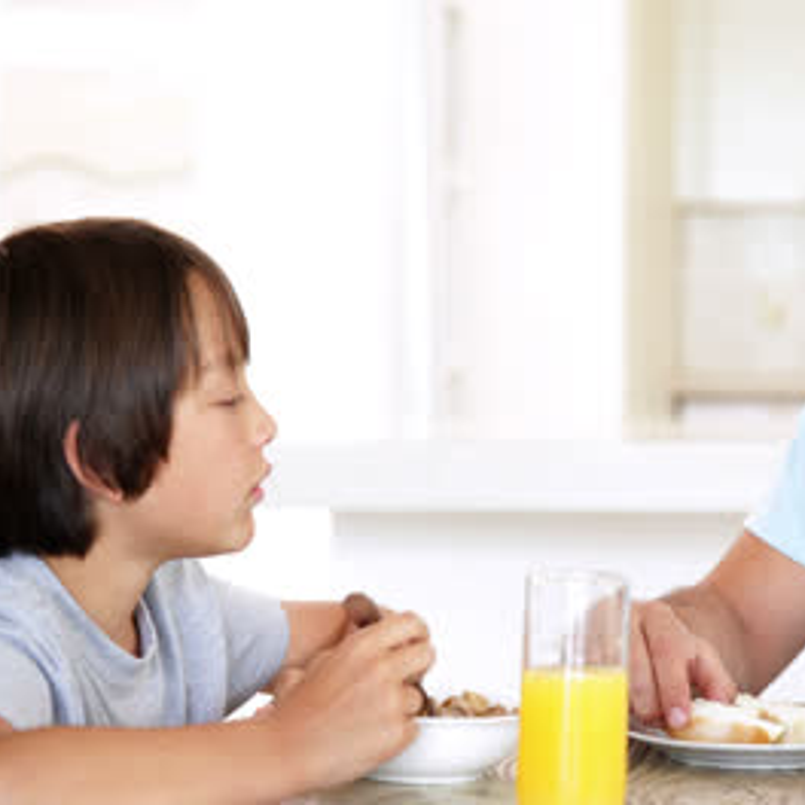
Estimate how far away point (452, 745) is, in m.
1.053
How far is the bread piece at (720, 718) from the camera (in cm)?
111.3
